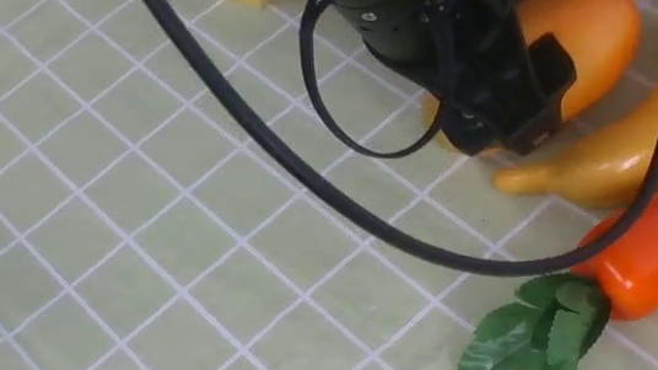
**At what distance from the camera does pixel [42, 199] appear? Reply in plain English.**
23.7 inches.

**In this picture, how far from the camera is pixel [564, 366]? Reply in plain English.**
Depth: 17.4 inches.

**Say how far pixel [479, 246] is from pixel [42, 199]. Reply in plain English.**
9.4 inches or so.

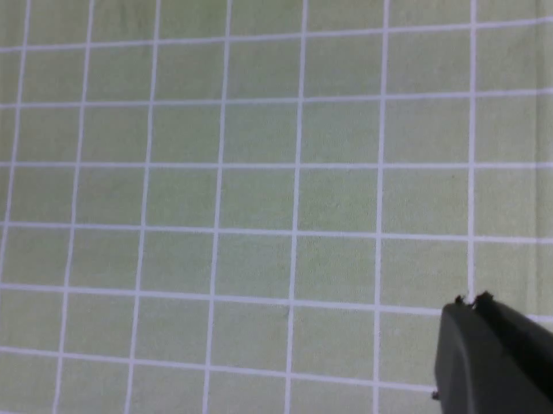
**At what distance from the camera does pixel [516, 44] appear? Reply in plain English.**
11.5 inches.

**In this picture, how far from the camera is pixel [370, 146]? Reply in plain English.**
Depth: 11.9 inches.

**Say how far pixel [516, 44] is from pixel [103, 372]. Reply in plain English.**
12.0 inches or so.

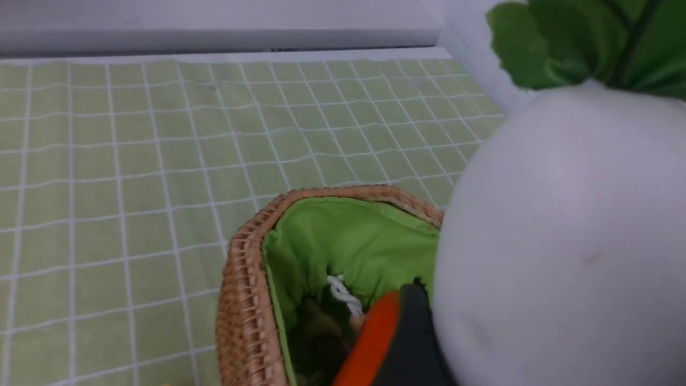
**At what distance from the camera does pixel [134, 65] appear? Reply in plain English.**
23.9 inches.

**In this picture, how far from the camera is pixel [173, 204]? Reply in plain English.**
Depth: 18.6 inches.

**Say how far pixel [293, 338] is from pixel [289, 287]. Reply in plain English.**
1.5 inches or so.

